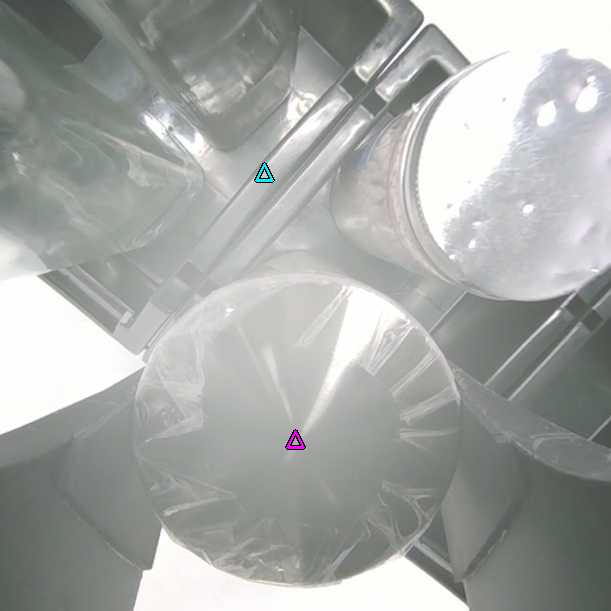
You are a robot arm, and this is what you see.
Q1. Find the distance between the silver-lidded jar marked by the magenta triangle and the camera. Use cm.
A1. 10.3

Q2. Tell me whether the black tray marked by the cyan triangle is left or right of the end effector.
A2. left

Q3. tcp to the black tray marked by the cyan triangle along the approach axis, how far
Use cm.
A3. 6.9

